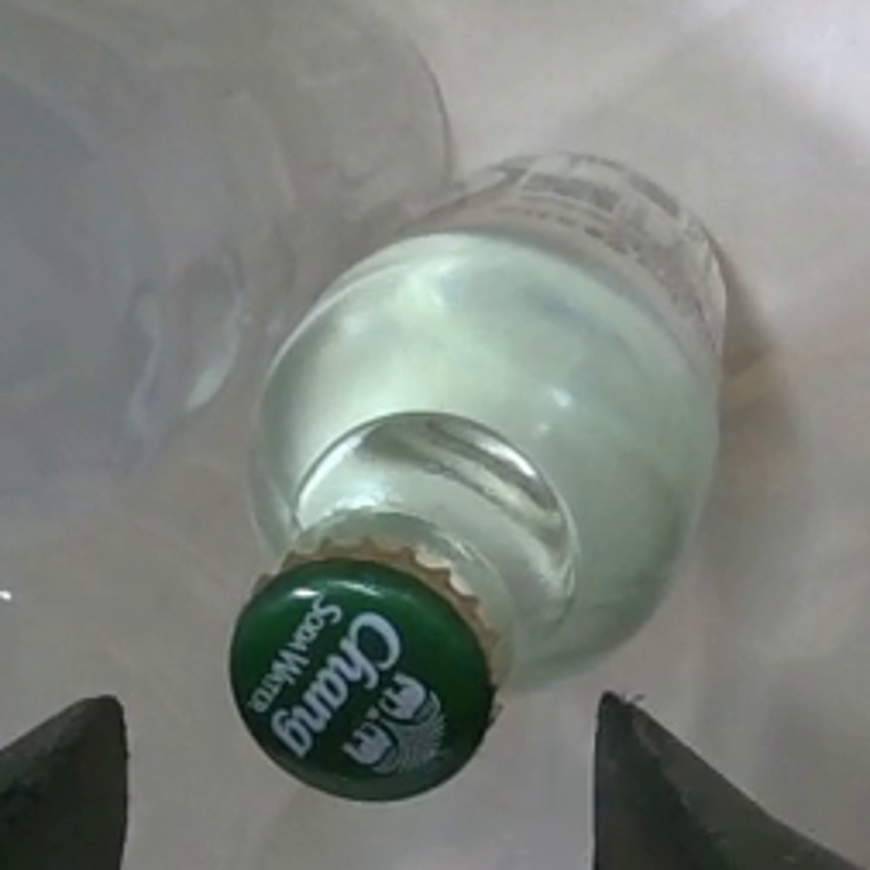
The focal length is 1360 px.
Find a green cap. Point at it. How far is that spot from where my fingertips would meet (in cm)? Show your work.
Where the fingertips would meet: at (352, 727), depth: about 14.9 cm
Green cap: at (362, 686), depth: about 13.3 cm
Forward = object depth - fingertip depth = 13.3 - 14.9 = -1.6 cm
Right of the fingertips: about 0.2 cm
Down from the fingertips: about -0.6 cm
Distance = sqrt(forward^2 + right^2 + down^2) = sqrt((-1.6)^2 + 0.2^2 + (-0.6)^2) = 1.7 cm
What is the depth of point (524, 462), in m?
0.157
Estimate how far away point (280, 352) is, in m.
0.183
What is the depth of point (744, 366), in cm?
27.9
